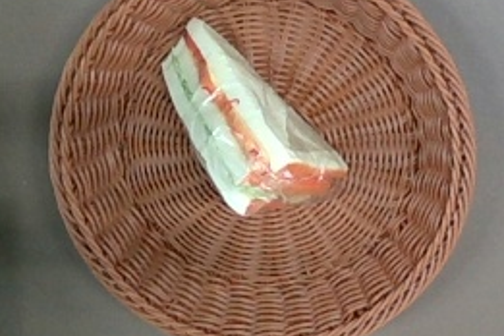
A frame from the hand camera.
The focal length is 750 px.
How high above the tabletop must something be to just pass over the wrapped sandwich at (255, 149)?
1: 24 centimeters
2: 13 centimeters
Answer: 2
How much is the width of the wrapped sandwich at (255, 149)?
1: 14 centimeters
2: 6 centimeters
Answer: 2
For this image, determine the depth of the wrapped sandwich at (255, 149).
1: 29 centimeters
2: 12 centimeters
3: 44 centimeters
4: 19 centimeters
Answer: 3
